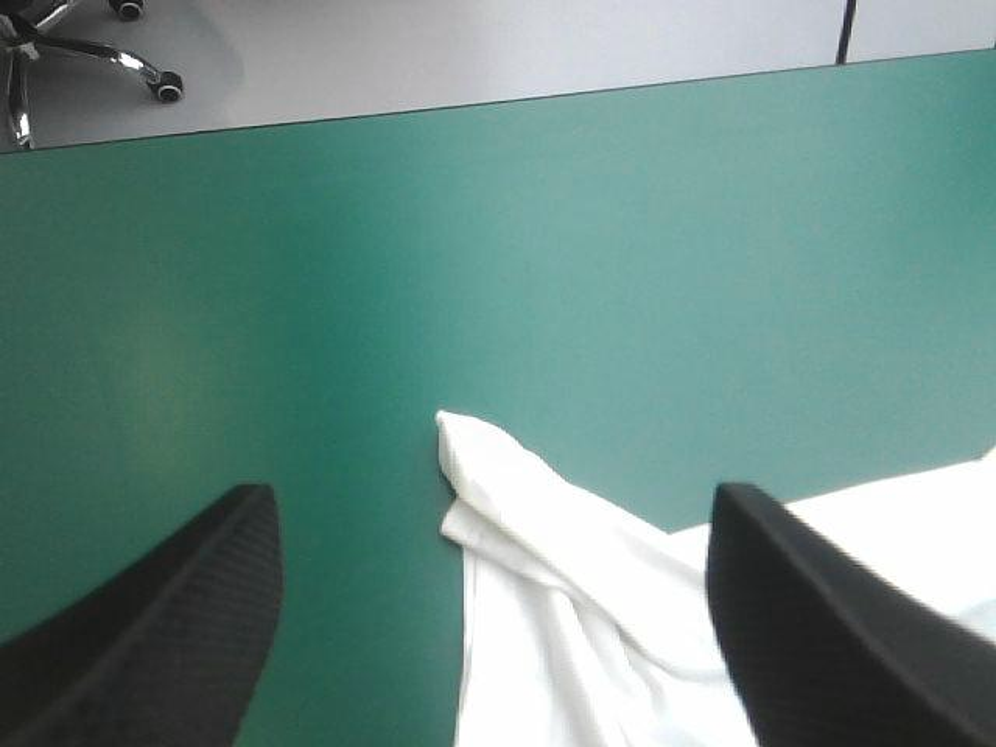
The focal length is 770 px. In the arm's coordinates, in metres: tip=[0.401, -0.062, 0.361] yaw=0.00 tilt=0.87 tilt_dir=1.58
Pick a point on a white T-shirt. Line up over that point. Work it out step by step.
White T-shirt: at (593, 652)
Spot straight below the gripper: (512, 690)
Gap right in the picture ≈ 0.039 m
Gap up in the picture ≈ 0.015 m
Picture right, in the arm's axes = (cos(yaw), sin(yaw)) = (cos(0.00), sin(0.00)) = (1.000, 0.000)
Picture up, in the arm's axes = (-sin(yaw), cos(yaw)) = (0.000, 1.000)
Move = gap right × picture right + gap up × picture up = 0.039 × (1.000, 0.000) + 0.015 × (0.000, 1.000) = (0.039, 0.015) m
New position = tip + move = (0.401, -0.062) + (0.039, 0.015) = (0.440, -0.047) m
Distance to move = √(0.039² + 0.015²) = 0.042 m
Lined up to begin with (within 0.02 m)? 0.042 ≥ 0.02, so no
